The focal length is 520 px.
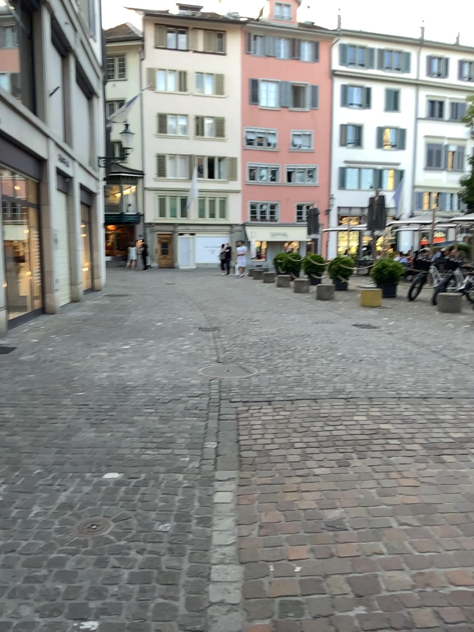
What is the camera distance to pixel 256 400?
4742mm

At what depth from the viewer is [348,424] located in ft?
13.0

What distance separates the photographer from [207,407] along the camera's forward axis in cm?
455

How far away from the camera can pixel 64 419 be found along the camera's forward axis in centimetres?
409

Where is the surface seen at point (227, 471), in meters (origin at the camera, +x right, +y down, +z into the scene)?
(-0.05, 0.99, 3.20)

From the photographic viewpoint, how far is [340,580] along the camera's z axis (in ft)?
6.90

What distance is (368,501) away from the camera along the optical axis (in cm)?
273

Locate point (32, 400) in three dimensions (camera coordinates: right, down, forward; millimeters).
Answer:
(-1784, 795, 4582)

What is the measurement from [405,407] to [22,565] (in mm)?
3142

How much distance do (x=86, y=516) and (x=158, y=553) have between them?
505 millimetres

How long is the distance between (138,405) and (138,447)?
39.4 inches

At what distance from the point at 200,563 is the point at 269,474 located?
0.96m

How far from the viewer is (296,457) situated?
3389 mm

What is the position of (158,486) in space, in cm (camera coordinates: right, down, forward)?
(-44, 101, 298)

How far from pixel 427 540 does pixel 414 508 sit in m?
0.29

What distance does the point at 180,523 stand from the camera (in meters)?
2.58

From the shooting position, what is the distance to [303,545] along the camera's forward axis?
92.9 inches
